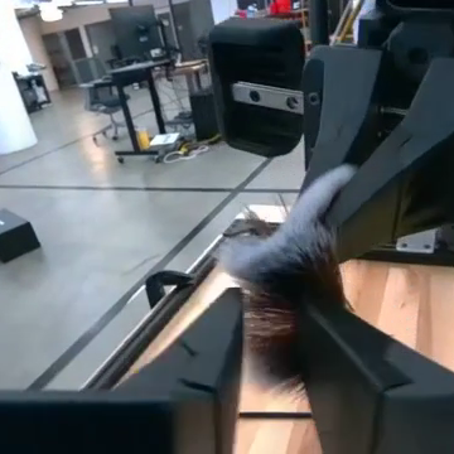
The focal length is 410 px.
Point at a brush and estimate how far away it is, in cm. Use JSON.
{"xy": [281, 262], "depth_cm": 10.1}
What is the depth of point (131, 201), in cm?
351.3
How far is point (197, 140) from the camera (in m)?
4.628
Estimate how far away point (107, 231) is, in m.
3.039
